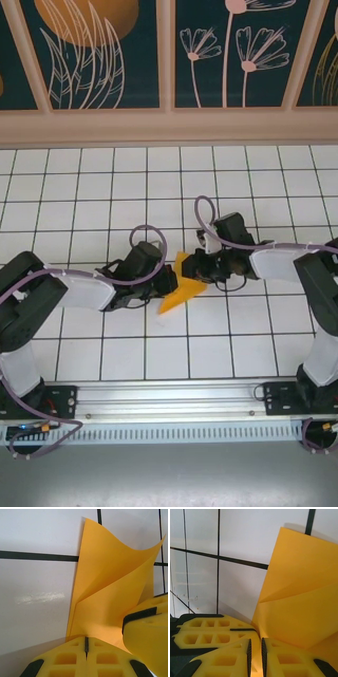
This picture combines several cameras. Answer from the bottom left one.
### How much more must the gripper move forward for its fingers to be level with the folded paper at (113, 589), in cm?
About 2.5 cm.

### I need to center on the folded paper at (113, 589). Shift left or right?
Right, no doubt.

